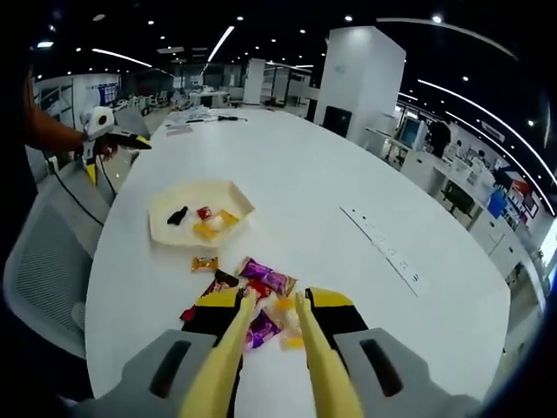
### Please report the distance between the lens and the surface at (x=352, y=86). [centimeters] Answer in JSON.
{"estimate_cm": 223.9}

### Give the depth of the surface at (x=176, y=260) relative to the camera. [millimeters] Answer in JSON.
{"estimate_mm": 264}

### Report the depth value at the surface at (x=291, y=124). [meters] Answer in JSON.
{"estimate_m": 1.226}

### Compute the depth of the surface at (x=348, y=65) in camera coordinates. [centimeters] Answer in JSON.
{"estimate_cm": 213.0}

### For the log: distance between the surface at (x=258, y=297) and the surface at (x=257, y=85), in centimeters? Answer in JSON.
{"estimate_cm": 688.1}

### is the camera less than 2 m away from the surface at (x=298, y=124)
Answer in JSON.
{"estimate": true}

